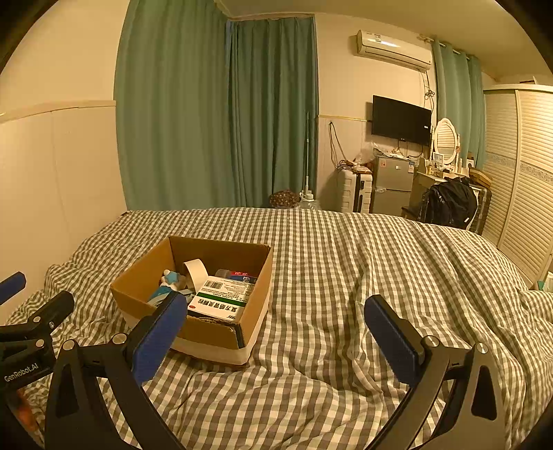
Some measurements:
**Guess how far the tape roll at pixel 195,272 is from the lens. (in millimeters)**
Around 347 millimeters.

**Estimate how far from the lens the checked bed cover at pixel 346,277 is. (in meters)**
Around 0.431 meters.

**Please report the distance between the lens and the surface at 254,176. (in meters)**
Around 2.391 meters.

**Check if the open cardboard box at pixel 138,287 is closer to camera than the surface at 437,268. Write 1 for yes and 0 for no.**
1

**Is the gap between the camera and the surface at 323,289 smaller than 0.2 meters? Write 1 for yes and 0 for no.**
0

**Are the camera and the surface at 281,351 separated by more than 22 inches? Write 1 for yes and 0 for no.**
0

